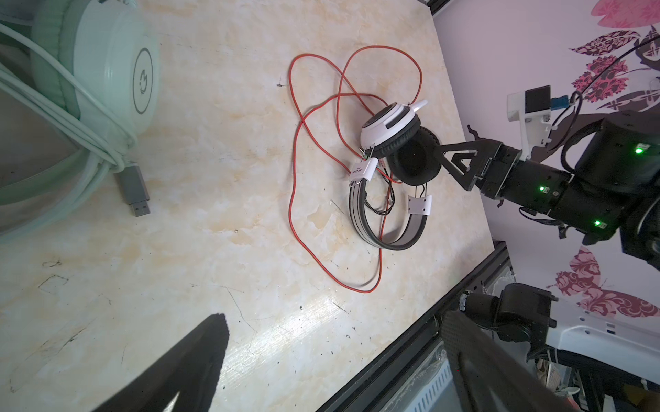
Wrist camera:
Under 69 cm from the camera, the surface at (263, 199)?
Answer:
yes
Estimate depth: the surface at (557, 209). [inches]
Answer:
11 in
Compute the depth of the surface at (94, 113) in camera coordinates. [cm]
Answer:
16 cm
